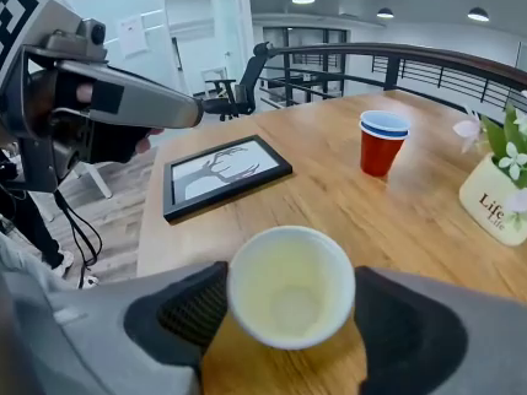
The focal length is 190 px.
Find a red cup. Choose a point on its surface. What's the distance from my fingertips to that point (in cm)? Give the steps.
Where the fingertips would meet: at (273, 263), depth: about 10.7 cm
Red cup: at (381, 156), depth: about 26.1 cm
Forward = object depth - fingertip depth = 26.1 - 10.7 = 15.4 cm
Right of the fingertips: about 15.1 cm
Down from the fingertips: about -8.3 cm
Straight-line distance = sqrt(forward^2 + right^2 + down^2) = sqrt(15.4^2 + 15.1^2 + (-8.3)^2) = 23.1 cm
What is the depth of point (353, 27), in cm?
511.0
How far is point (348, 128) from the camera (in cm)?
44.0
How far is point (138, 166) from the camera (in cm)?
196.2
